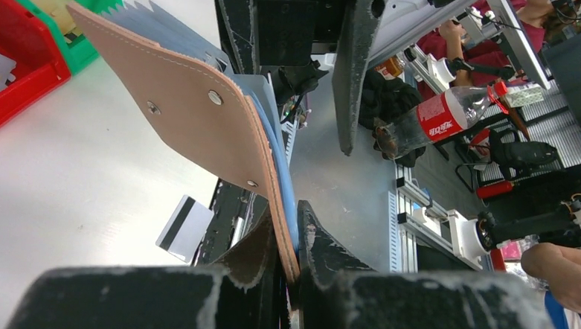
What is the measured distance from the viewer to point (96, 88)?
0.44 meters

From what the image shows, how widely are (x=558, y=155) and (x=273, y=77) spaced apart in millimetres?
4487

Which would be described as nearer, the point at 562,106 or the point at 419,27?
the point at 419,27

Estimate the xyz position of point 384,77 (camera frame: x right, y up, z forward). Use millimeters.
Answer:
(285, 263, 968)

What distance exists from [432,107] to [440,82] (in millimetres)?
796

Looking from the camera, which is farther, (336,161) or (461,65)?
(461,65)

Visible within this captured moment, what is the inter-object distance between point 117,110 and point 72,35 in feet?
0.37

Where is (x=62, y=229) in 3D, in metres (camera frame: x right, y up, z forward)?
(-0.257, -0.073, 0.361)

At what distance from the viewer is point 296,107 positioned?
27.80 inches

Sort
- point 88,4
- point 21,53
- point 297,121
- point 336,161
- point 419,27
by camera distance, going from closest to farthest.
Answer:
point 21,53 < point 88,4 < point 297,121 < point 336,161 < point 419,27

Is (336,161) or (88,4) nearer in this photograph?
(88,4)

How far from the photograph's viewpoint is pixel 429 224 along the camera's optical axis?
950 millimetres

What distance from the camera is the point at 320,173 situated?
27.61 inches

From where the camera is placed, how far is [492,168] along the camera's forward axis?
167.49 inches

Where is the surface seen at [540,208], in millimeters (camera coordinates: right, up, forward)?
(3102, -549, 3914)

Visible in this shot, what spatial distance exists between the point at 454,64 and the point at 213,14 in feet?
3.94

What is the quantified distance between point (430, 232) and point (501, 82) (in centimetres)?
42.9

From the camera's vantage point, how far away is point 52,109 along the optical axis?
0.40 m

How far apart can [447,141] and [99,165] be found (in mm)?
4272

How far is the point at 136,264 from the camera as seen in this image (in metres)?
0.40

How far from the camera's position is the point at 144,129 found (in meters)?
0.47

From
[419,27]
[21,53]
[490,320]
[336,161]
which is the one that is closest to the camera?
[490,320]

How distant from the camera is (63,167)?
38.4cm
